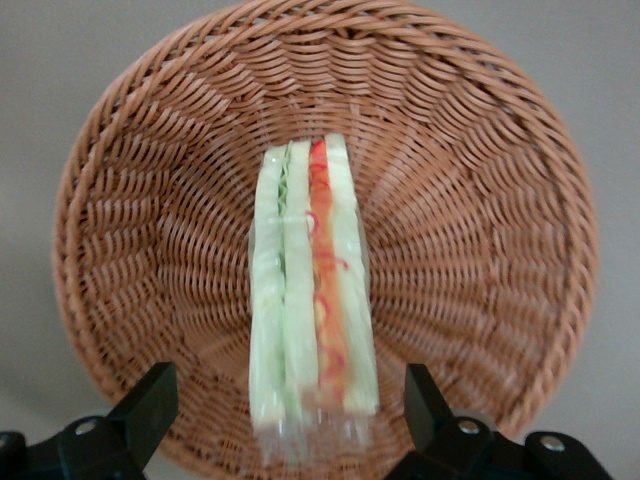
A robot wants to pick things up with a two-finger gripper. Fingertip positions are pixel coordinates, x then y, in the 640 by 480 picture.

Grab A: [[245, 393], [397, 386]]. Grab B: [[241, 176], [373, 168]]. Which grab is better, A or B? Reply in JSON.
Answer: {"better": "A", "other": "slips"}

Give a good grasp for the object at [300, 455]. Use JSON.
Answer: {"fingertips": [[230, 363], [406, 339]]}

